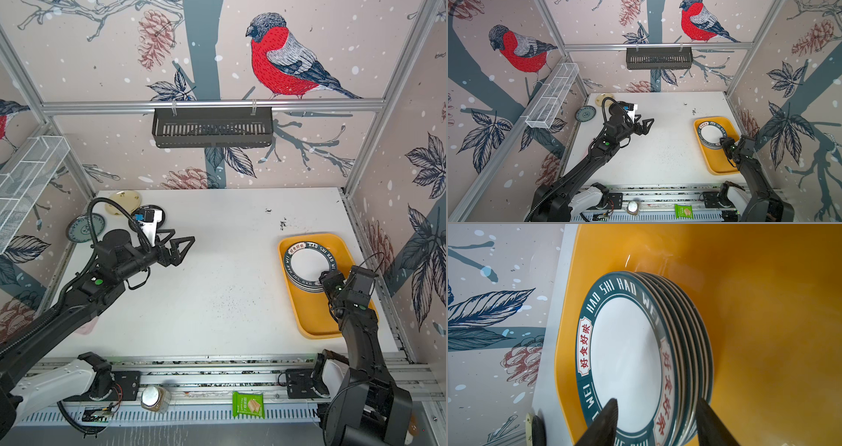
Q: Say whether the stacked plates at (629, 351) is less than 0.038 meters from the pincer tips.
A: No.
